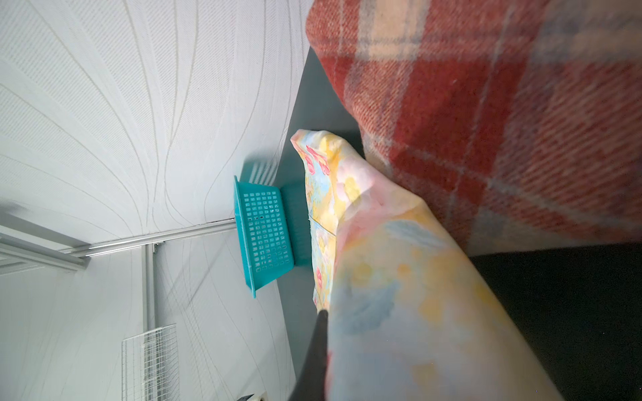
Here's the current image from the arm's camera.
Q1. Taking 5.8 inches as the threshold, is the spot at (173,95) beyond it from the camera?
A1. yes

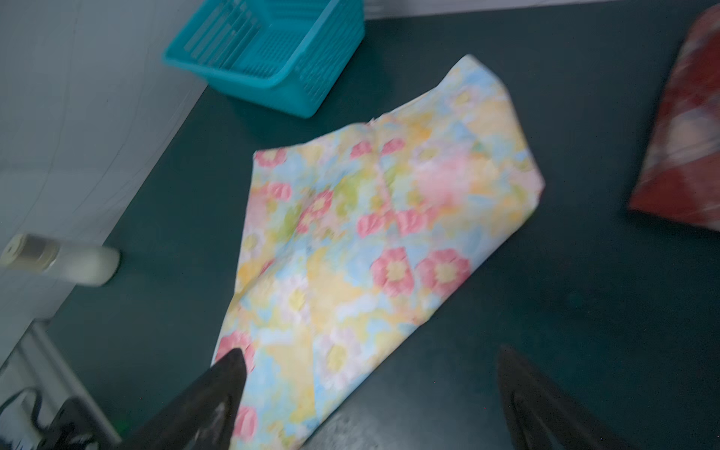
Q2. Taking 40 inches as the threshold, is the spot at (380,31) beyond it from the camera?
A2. no

